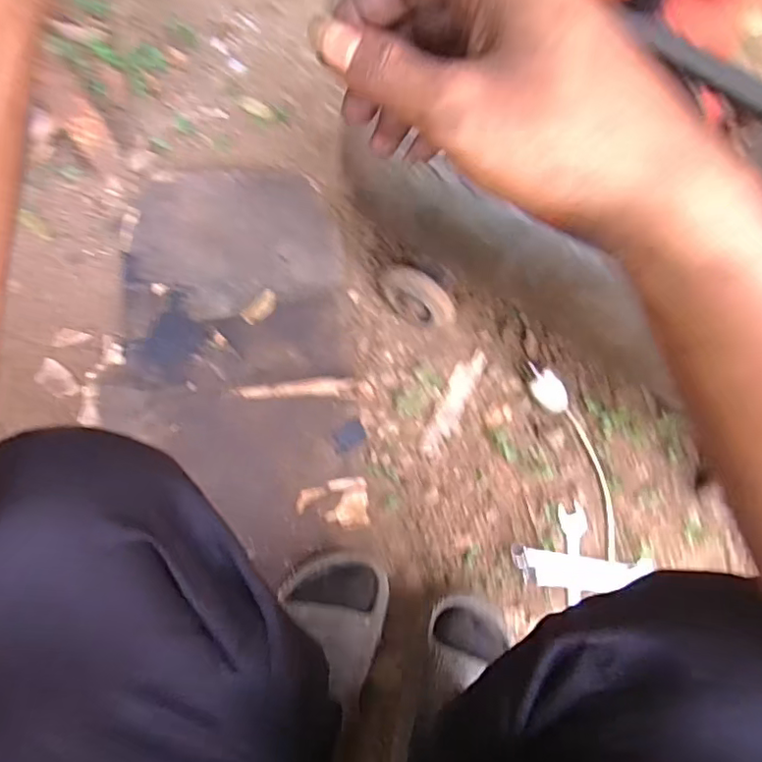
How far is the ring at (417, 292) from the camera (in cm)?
67.9
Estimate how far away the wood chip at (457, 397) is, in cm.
69.7
